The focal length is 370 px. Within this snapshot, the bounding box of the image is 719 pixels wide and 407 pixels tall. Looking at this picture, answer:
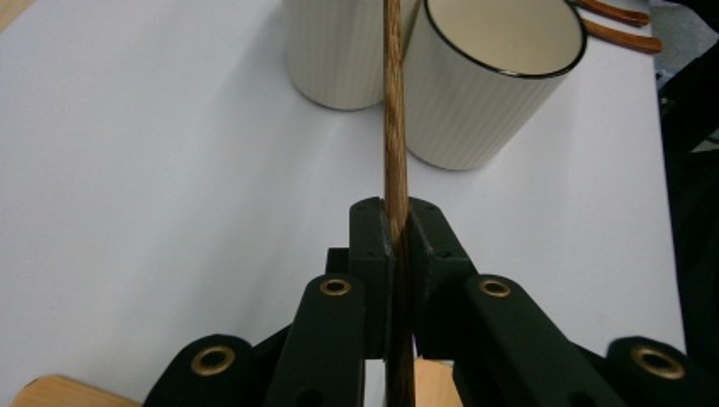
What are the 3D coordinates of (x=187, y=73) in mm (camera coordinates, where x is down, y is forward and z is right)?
(-95, 268, -126)

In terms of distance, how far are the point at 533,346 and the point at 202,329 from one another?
0.613 feet

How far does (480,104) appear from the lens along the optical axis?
0.192m

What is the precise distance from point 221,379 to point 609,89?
37.7 centimetres

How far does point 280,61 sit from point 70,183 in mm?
163

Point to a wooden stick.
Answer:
[392,102]

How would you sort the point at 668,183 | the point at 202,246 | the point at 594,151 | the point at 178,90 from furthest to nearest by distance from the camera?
the point at 668,183, the point at 594,151, the point at 178,90, the point at 202,246

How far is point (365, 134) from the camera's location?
0.264 meters

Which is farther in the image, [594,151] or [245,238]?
[594,151]

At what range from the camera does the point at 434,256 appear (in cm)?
7.6

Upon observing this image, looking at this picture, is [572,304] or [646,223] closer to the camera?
[572,304]

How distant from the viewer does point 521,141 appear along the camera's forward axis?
11.04 inches

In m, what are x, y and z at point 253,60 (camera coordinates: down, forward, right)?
(-0.110, 0.281, -0.081)

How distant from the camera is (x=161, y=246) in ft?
0.703

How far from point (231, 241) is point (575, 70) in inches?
12.60

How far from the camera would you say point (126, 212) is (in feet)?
0.721

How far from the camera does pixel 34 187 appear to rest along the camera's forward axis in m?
0.220

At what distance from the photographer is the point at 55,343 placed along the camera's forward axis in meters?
0.187
